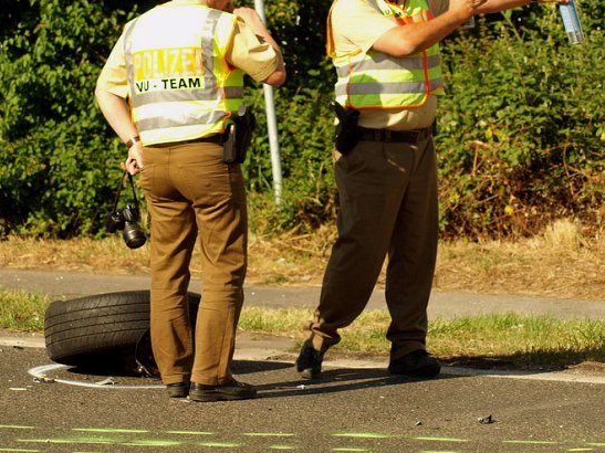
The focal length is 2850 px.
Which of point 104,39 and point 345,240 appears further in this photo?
point 104,39

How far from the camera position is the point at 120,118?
1318cm

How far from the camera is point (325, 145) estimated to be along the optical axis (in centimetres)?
2451

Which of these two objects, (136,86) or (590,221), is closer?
(136,86)

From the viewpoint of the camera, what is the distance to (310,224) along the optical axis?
24111 millimetres

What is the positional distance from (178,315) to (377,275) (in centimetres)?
115

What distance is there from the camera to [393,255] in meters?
14.1

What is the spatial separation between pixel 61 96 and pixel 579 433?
49.2ft

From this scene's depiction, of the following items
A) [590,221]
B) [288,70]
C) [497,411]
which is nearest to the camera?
[497,411]

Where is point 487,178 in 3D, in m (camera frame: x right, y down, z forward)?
(1.51, -0.39, 23.25)

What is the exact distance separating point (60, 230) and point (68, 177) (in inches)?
46.0

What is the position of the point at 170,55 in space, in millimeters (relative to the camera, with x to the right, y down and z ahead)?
(-581, -754, 12555)

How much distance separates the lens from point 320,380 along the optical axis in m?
14.2

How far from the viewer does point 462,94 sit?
23.6 metres

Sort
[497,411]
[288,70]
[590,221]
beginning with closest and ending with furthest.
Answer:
[497,411]
[590,221]
[288,70]

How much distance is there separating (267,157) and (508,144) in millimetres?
3044

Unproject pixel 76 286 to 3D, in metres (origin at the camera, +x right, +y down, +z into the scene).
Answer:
(-1.69, 0.45, 21.32)

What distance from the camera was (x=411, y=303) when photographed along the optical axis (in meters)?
14.1

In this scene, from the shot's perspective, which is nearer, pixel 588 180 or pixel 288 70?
pixel 588 180

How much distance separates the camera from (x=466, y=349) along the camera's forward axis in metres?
15.8

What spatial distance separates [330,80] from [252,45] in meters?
14.0

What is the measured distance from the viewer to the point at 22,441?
11.3m

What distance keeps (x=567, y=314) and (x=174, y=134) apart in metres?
6.27
